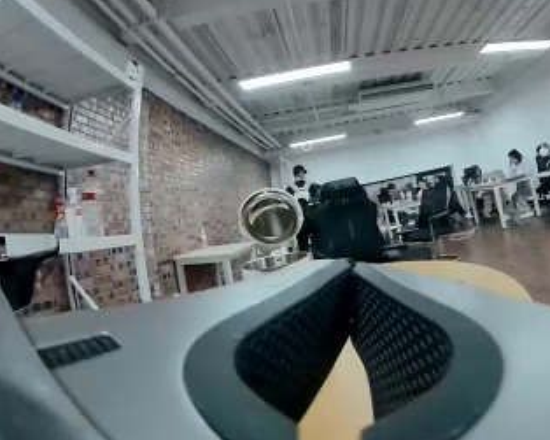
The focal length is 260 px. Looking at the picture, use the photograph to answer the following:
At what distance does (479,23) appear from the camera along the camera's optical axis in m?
2.015

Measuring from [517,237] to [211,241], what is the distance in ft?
12.717

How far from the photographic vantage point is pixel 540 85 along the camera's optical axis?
8.241 feet

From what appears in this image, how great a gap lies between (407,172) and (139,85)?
14.489 feet

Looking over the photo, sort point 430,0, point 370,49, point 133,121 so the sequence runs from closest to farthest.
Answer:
point 133,121 → point 430,0 → point 370,49

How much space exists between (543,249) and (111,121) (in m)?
4.117

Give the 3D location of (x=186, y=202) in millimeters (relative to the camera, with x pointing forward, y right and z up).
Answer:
(3055, -974, 166)

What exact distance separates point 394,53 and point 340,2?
133.0 centimetres

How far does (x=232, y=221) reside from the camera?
13.768 feet

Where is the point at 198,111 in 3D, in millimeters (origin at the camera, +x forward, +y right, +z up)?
(3357, -1050, 1344)

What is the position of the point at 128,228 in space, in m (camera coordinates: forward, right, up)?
(2.166, -1.155, -0.113)

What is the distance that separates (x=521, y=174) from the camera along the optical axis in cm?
302.3

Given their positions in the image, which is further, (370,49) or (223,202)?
(223,202)

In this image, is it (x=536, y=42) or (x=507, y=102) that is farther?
(x=507, y=102)

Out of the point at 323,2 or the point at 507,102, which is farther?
the point at 507,102

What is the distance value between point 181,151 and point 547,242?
166.03 inches

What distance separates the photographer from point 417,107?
395.3 centimetres

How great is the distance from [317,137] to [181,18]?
3351 millimetres

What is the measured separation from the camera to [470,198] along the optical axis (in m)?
4.103

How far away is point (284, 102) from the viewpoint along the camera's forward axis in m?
4.282

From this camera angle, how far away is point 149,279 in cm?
234.4

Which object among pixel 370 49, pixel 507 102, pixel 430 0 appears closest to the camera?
pixel 430 0

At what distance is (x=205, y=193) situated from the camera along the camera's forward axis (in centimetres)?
350.0
